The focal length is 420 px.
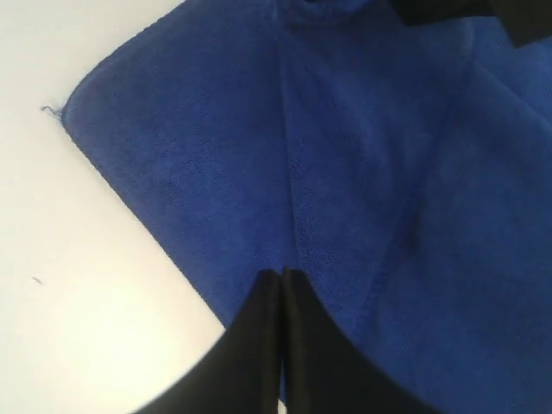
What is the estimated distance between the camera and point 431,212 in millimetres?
238

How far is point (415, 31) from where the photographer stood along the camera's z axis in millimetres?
245

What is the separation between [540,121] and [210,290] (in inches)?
8.18

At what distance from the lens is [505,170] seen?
240mm

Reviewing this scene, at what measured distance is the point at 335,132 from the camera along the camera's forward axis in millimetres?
239

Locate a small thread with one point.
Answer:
(51,111)

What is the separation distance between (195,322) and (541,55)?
0.25 metres

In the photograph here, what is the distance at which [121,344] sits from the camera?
9.34 inches

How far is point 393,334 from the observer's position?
23.1cm

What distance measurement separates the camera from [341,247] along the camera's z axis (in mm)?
234

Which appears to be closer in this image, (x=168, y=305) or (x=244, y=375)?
(x=244, y=375)

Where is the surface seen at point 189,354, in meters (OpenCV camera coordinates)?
(-0.047, 0.093, 0.237)

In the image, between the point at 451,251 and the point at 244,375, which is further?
the point at 451,251

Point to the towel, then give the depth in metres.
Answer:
[345, 155], 0.238 metres

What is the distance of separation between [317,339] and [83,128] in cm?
21.2

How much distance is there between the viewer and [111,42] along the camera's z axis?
25.3cm

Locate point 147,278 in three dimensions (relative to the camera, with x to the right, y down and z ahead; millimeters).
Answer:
(-72, 51, 241)

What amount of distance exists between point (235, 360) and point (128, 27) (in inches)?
9.21
